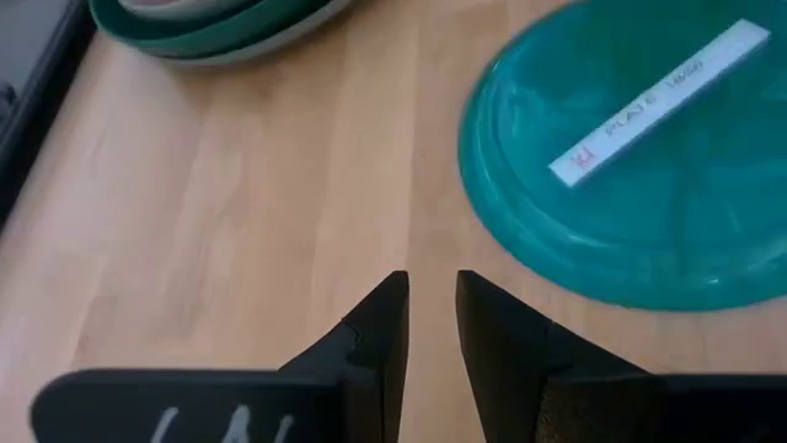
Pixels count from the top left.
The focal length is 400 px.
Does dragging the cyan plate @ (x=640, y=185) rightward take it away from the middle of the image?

yes

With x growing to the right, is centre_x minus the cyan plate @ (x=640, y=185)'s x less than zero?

yes

